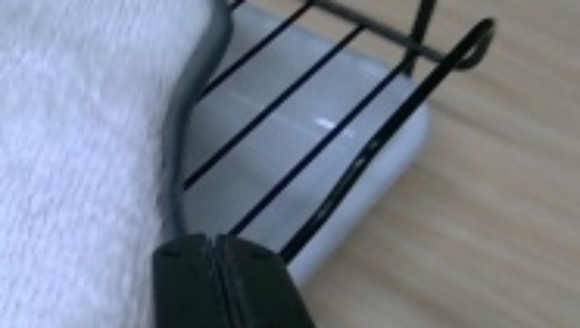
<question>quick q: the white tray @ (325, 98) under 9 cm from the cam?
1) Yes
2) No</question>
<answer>2) No</answer>
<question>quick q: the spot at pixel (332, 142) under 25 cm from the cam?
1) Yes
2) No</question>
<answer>1) Yes</answer>
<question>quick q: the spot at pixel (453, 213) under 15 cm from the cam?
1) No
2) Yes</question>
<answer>1) No</answer>
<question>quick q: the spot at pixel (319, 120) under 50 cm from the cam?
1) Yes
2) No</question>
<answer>1) Yes</answer>
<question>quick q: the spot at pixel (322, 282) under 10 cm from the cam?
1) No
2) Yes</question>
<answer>1) No</answer>
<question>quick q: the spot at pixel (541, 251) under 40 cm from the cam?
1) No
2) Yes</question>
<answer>2) Yes</answer>
